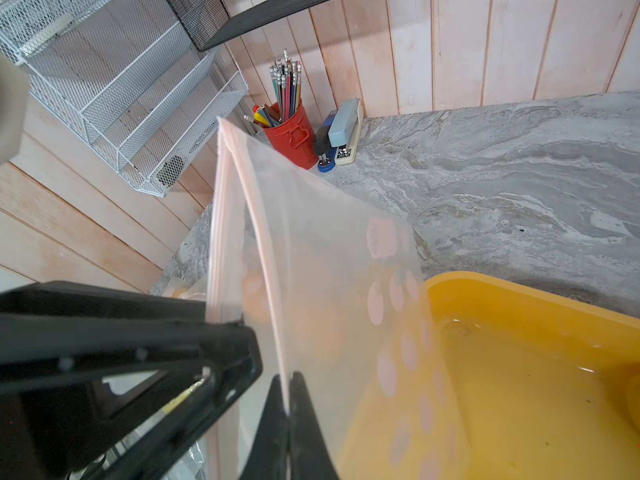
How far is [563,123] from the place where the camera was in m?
0.431

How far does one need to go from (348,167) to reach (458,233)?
24.6 centimetres

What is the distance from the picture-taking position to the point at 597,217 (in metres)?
0.345

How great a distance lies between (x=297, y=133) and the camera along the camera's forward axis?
0.530m

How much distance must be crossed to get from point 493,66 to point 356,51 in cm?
23.5

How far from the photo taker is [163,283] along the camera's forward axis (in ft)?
1.855

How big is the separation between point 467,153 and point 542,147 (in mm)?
90

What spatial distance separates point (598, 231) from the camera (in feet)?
1.107

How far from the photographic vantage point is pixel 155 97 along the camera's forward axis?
1.808 feet

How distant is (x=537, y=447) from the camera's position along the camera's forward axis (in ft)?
0.842

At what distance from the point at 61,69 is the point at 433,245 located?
0.668 metres

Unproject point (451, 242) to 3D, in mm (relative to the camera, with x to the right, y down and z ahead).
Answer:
(175, 3, 389)

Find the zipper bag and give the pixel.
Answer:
(337, 271)

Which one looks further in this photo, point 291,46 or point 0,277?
point 291,46

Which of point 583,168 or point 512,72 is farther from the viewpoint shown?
point 512,72

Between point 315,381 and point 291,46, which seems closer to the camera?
point 315,381

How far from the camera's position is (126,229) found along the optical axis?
1.846ft

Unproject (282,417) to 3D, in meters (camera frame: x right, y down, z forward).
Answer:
(-0.011, 0.045, 0.072)
